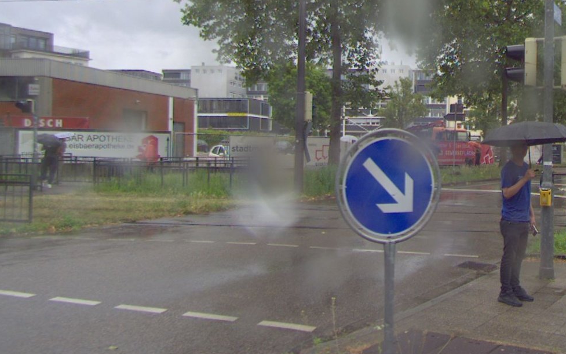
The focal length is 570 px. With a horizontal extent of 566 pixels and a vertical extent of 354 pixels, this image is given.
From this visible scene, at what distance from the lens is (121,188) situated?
18491 mm

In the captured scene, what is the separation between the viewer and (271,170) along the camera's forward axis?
11.4 feet

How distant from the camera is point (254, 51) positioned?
84.6 feet

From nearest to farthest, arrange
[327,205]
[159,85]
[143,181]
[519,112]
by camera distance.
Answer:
[327,205] → [143,181] → [159,85] → [519,112]

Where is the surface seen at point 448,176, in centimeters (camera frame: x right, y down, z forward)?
(103, 0, 347)

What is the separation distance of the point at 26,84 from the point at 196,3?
19.7 feet

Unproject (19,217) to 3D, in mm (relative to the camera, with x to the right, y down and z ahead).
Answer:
(-4708, 681, 11652)

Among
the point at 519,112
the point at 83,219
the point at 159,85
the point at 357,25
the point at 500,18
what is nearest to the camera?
the point at 83,219

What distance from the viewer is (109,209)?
13.5 meters

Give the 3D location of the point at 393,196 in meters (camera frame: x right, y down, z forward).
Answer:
(0.69, 0.12, 3.51)

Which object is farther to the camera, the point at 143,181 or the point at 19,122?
the point at 19,122

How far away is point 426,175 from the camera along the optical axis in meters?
3.53

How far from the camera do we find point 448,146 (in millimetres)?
3464

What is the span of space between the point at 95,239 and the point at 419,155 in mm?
9710

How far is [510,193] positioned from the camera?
5.49 metres

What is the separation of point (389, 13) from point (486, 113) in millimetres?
37420

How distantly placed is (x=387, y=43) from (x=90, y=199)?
14080mm

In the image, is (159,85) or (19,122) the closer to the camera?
(19,122)

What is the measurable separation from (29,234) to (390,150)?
952 cm

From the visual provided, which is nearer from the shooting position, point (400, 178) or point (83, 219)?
point (400, 178)

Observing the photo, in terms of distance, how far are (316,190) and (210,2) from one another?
70.9 ft

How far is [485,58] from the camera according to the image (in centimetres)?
3063

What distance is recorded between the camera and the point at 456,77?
3261 centimetres
